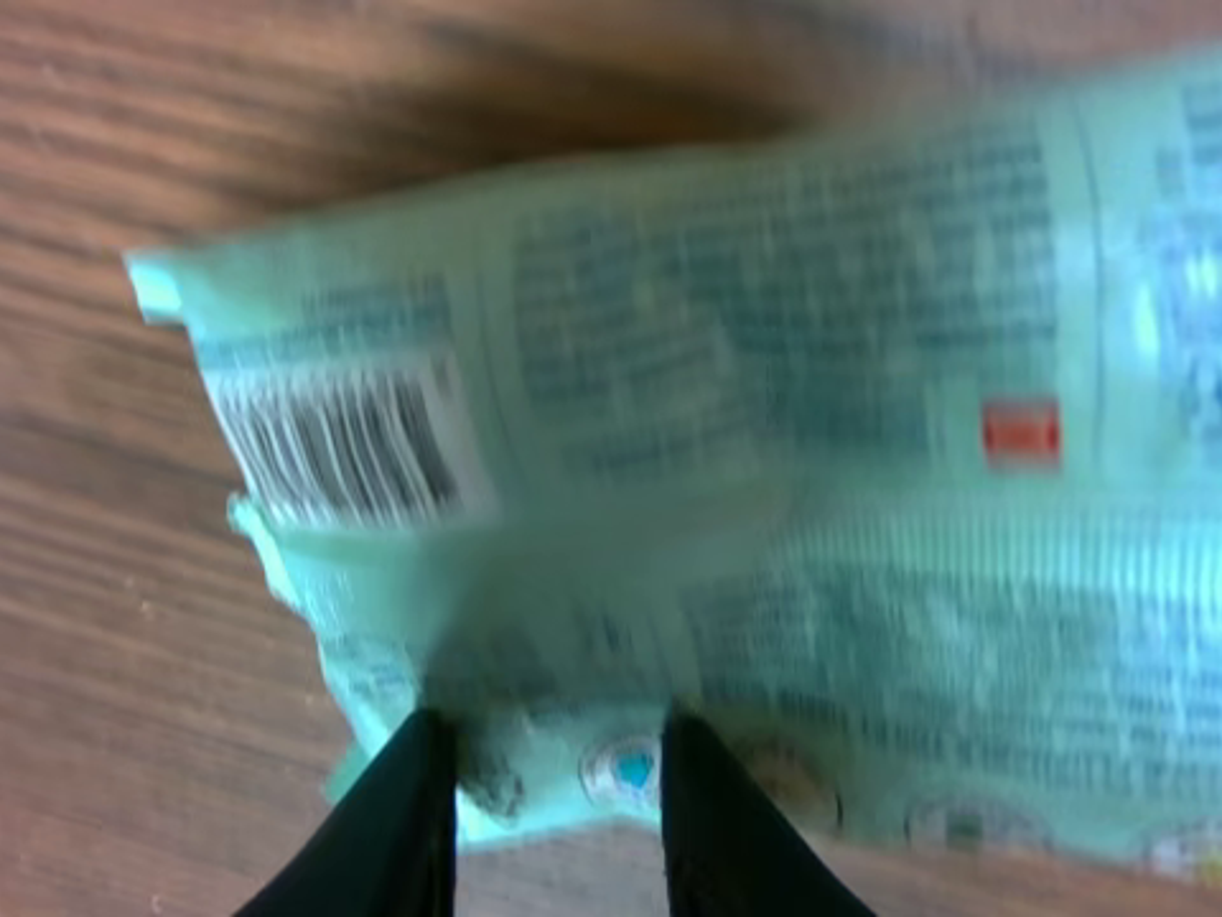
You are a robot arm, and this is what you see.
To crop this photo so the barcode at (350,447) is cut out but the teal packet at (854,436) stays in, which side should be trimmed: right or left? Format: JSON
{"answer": "left"}

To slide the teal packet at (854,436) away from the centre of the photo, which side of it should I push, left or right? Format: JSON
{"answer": "left"}

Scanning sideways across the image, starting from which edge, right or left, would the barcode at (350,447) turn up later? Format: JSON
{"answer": "right"}

